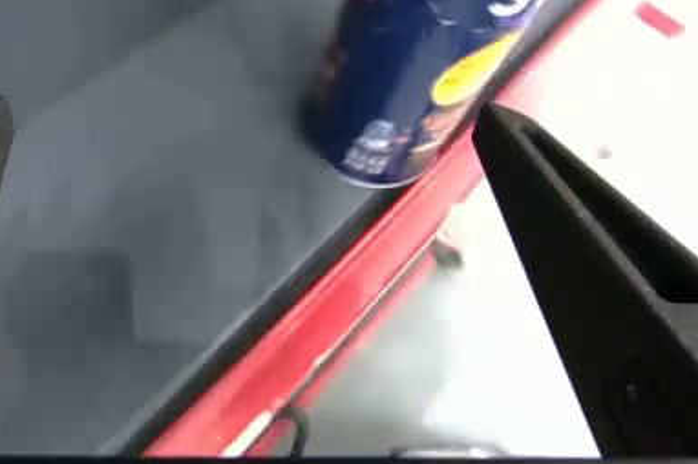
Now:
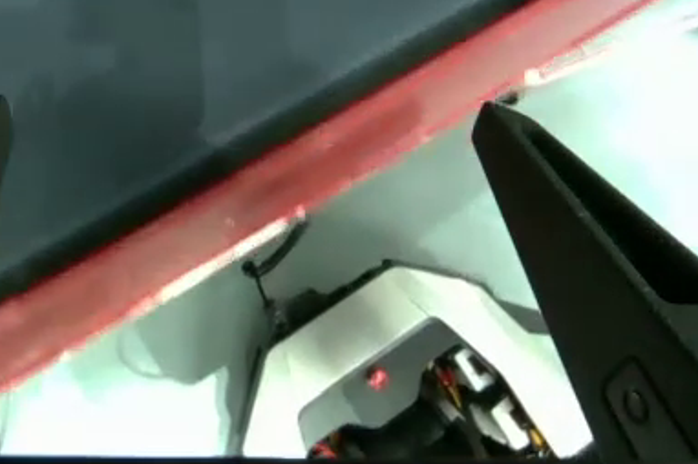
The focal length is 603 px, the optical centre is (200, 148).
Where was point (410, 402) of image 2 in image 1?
out of view
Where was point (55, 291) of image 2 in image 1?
out of view
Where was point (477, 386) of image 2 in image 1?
out of view
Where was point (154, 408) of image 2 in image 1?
out of view
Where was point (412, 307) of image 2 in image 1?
out of view
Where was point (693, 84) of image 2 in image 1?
hidden
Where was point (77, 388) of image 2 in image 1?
out of view
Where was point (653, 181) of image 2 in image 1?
hidden
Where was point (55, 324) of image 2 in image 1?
out of view
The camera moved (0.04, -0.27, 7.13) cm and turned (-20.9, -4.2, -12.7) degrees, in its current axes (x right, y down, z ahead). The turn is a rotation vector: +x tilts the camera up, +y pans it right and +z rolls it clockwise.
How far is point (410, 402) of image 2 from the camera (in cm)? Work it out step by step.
In image 1: out of view, so can't triangulate
Estimated depth ≈ 88.9 cm
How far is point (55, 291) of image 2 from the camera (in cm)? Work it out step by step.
In image 1: out of view, so can't triangulate
Estimated depth ≈ 16.9 cm
